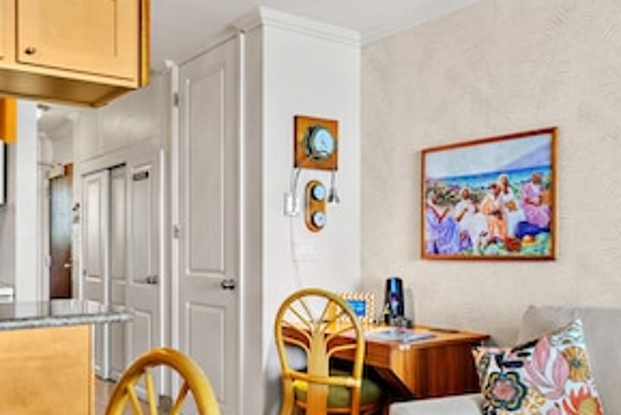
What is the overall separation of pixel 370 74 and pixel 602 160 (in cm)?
160

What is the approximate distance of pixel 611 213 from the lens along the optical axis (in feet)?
9.60

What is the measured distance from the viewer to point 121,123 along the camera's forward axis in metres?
5.20

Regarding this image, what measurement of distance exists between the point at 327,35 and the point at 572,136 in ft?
5.30

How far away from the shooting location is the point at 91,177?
18.6ft

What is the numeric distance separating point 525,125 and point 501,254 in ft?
2.08

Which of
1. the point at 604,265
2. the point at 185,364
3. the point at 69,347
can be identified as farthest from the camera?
the point at 604,265

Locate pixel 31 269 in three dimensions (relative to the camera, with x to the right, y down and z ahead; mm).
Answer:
(-1899, 428, 4217)

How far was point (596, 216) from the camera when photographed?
2977 mm

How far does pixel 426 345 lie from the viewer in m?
3.09

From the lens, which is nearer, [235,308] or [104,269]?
[235,308]

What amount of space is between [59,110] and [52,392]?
425 cm

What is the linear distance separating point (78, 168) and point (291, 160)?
2917mm

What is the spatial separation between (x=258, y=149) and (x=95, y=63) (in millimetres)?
1501

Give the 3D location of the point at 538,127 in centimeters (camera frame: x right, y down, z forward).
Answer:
(106, -36, 323)

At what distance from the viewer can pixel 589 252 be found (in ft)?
9.78

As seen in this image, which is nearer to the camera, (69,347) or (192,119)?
(69,347)

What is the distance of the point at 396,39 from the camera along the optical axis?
13.1 ft

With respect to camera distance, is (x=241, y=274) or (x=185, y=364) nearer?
(x=185, y=364)

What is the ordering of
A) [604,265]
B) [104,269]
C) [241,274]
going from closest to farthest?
1. [604,265]
2. [241,274]
3. [104,269]

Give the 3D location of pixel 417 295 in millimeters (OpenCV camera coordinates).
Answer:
(604, 519, 3736)

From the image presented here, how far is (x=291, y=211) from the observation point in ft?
12.4

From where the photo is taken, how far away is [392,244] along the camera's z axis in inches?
154
